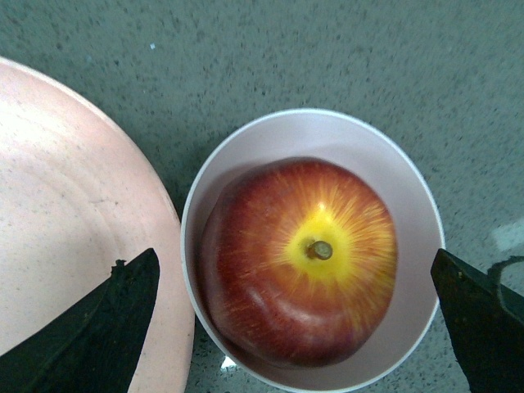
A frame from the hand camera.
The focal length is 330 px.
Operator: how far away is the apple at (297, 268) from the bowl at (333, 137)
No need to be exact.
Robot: 7 centimeters
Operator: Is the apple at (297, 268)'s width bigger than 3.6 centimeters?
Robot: yes
